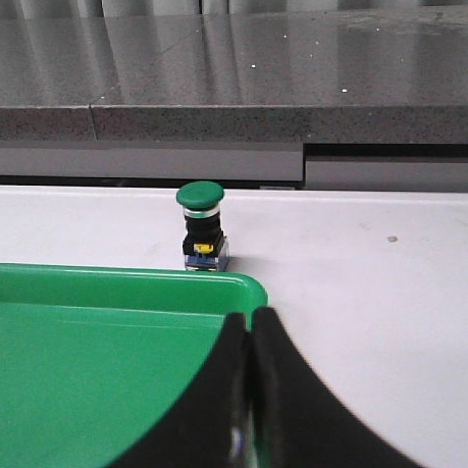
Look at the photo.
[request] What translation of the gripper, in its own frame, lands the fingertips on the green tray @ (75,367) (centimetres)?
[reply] 11.9 centimeters to the left, 14.8 centimeters down, 18.4 centimeters forward
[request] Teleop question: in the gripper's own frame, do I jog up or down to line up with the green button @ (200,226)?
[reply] down
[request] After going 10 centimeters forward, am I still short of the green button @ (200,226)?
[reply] yes
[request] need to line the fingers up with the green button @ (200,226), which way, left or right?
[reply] left
